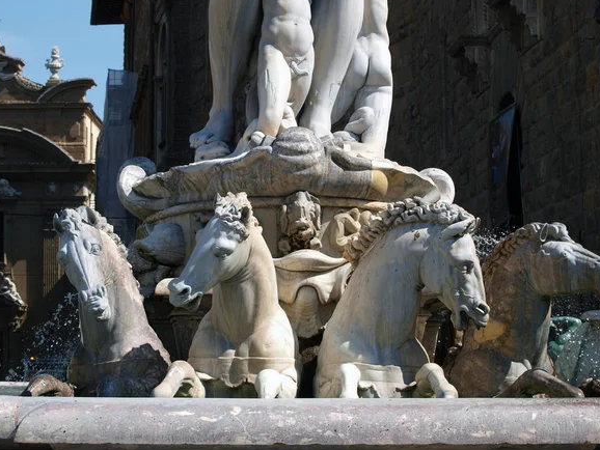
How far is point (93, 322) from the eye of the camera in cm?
1230

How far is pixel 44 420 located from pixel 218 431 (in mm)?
562

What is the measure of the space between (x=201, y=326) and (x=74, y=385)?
26.0 inches

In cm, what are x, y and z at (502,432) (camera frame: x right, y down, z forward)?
(65, 67, 912)

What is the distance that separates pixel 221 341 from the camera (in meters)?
12.1

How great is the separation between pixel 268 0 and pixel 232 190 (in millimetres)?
1654

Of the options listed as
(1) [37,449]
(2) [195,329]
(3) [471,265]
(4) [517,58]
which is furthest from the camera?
(4) [517,58]

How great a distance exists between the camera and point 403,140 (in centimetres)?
4859

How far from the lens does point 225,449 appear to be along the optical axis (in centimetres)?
904

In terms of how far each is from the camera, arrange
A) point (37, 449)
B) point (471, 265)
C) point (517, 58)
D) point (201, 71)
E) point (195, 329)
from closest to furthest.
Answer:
point (37, 449)
point (471, 265)
point (195, 329)
point (517, 58)
point (201, 71)

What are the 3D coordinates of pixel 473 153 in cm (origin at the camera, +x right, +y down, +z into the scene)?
(251, -102, 4087)

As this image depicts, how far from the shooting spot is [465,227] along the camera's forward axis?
1157cm

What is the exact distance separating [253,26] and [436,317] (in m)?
2.54

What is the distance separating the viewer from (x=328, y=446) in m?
9.01

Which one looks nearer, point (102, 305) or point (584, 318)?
point (102, 305)

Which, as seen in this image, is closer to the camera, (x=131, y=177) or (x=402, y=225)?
(x=402, y=225)

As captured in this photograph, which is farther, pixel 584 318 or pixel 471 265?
pixel 584 318

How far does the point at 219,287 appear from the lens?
12008mm

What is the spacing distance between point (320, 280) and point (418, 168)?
1319 inches

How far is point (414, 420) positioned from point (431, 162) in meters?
36.5

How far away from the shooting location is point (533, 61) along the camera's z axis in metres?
33.9

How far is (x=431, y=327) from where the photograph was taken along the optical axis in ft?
45.1

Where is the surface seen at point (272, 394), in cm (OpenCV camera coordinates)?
(-11, 68, 1141)
